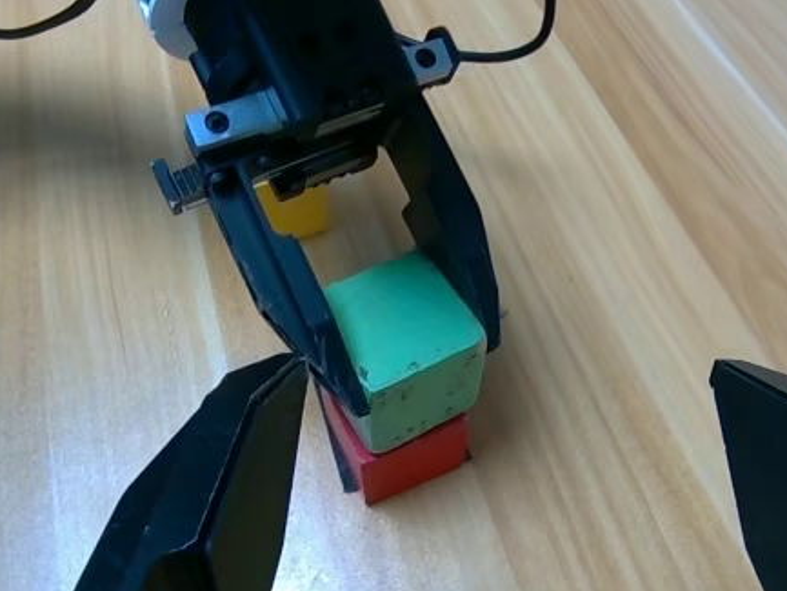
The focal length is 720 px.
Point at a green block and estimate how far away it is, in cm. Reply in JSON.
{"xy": [413, 337], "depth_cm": 21.3}
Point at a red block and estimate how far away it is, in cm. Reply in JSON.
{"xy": [433, 455], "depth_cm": 25.4}
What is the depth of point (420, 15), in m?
0.418
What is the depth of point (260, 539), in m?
0.101
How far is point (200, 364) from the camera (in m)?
0.294
